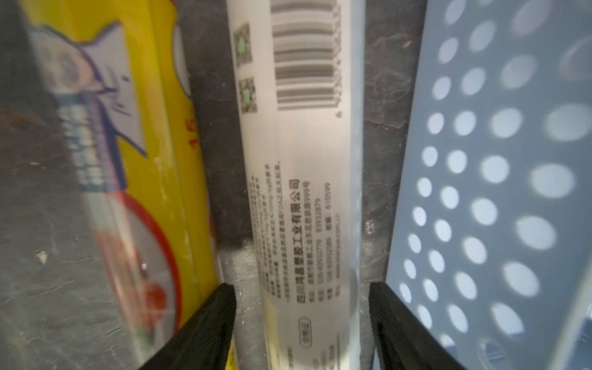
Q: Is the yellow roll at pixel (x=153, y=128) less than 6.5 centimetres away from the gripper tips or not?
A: No
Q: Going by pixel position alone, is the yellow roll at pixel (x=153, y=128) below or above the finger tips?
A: Above
